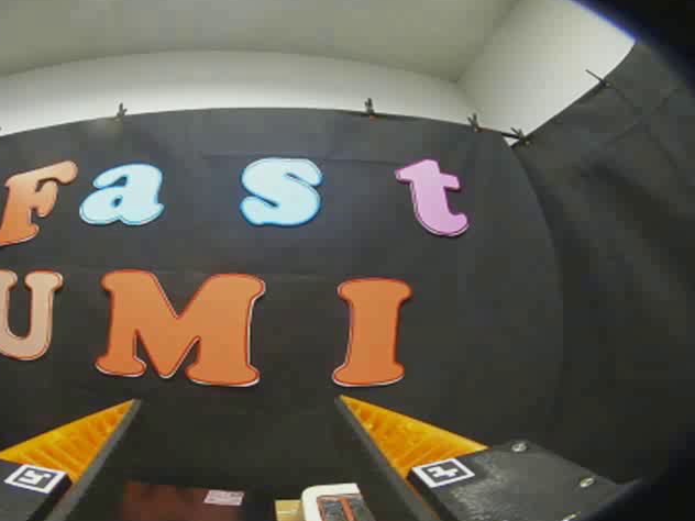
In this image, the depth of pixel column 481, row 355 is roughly 845 mm.
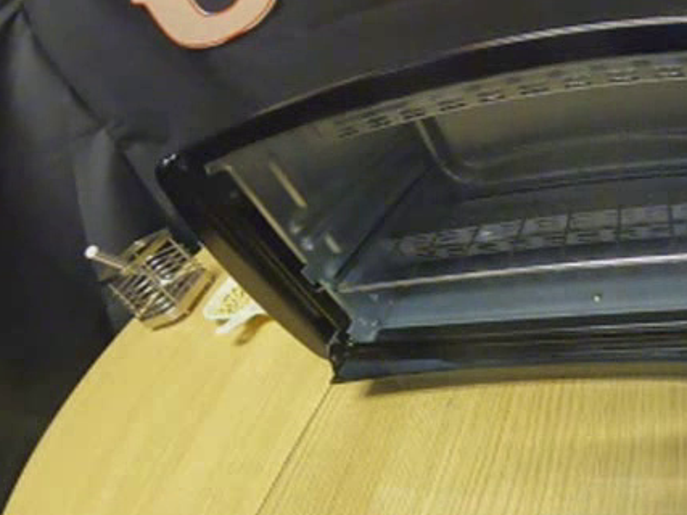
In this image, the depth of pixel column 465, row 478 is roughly 225 mm.
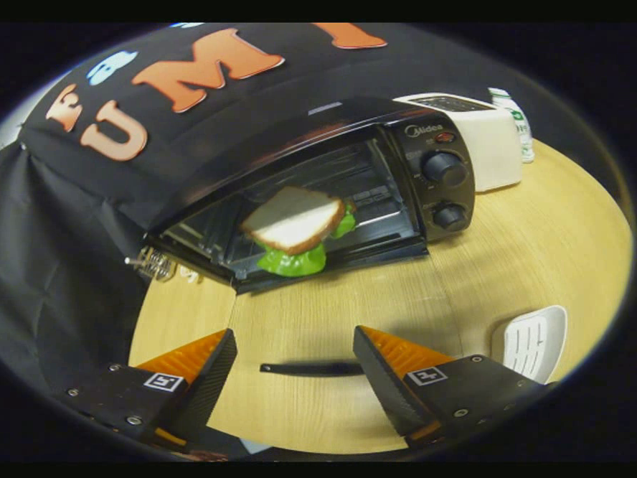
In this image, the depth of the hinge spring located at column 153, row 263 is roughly 570 mm.
